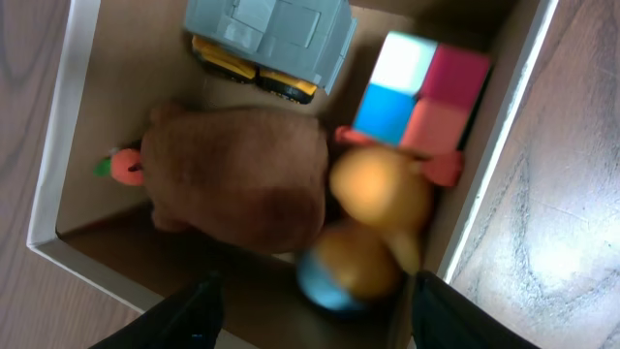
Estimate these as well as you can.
true distance the spot at (67, 57) to the spot at (267, 313):
15.7 cm
depth difference (the spot at (502, 199) farther than the spot at (67, 57)):
4.0 cm
the spot at (502, 246)/the spot at (416, 124) closer to camera:
The spot at (416, 124)
est. distance the spot at (502, 199) to the spot at (599, 32):
10.4 cm
depth of the spot at (599, 32):
17.1 cm
